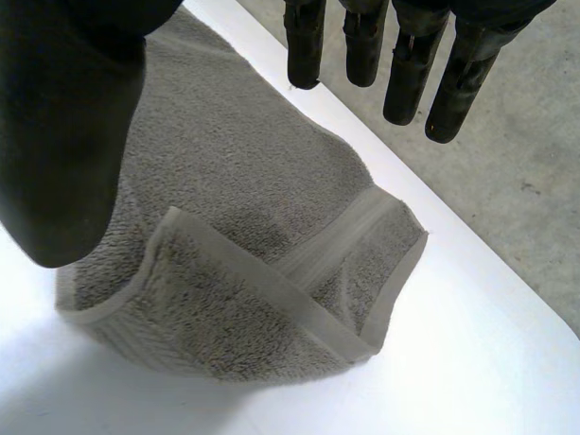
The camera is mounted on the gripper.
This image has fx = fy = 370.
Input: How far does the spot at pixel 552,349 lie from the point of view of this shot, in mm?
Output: 493 millimetres
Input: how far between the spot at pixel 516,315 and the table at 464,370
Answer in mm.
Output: 211 millimetres
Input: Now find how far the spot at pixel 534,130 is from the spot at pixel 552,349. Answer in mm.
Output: 311 millimetres
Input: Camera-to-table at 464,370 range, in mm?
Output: 344 millimetres
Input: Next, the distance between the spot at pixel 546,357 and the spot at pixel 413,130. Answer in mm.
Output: 387 millimetres
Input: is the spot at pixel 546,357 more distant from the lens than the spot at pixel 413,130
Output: Nope
